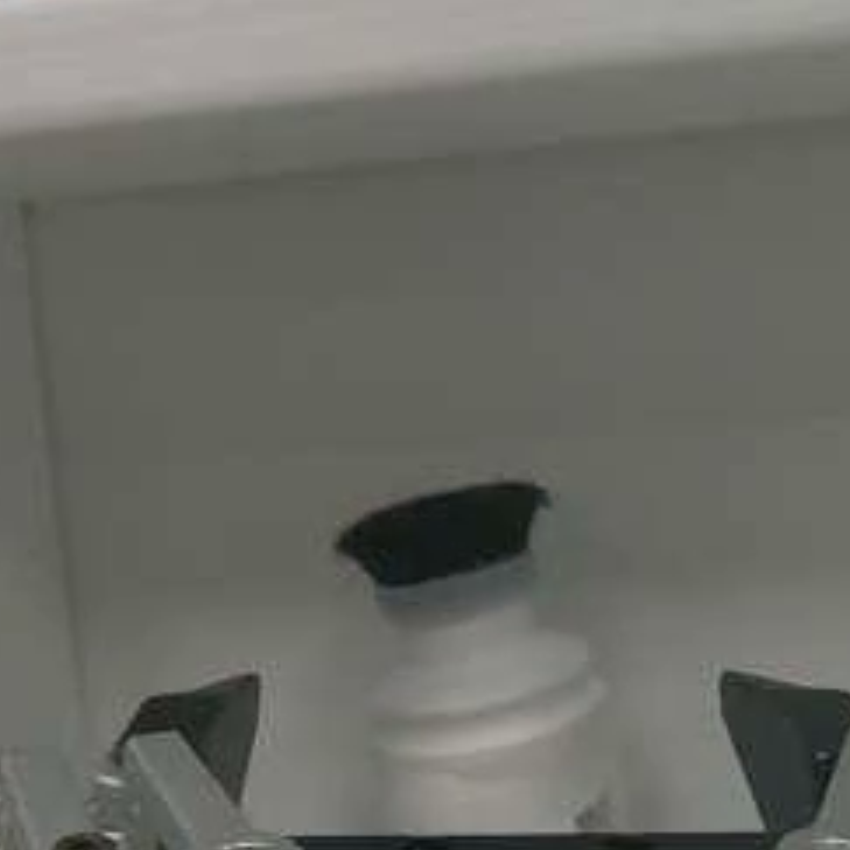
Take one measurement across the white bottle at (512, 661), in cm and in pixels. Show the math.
True span ≈ 3.7 cm
Endpoints: (384, 682), (588, 649)
Apparent span = √((588 - 384)² + (682 - 649)²) = 207 px
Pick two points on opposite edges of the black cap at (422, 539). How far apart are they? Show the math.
True span ≈ 3.5 cm
Endpoints: (346, 559), (536, 511)
Apparent span = √((536 - 346)² + (559 - 511)²) = 196 px
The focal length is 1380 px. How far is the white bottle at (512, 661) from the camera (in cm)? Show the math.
Distance = focal length × true span / apparent span = 1380 × 3.7 / 207 = 24.7 cm
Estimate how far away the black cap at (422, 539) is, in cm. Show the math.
Distance = focal length × true span / apparent span = 1380 × 3.5 / 196 = 24.6 cm
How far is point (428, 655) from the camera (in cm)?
23.8
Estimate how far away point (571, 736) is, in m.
0.24
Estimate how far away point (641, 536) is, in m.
0.25
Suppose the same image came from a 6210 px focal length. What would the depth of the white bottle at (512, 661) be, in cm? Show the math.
Distance = focal length × true span / apparent span = 6210 × 3.7 / 207 = 111.0 cm
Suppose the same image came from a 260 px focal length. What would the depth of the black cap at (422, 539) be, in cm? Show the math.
Distance = focal length × true span / apparent span = 260 × 3.5 / 196 = 4.6 cm
